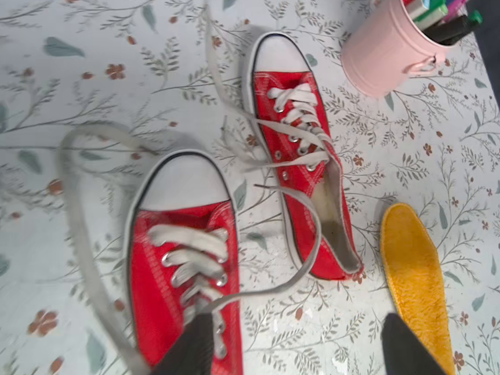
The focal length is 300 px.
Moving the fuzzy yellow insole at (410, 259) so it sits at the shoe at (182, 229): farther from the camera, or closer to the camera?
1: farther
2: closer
2
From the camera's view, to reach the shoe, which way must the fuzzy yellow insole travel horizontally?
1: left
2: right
1
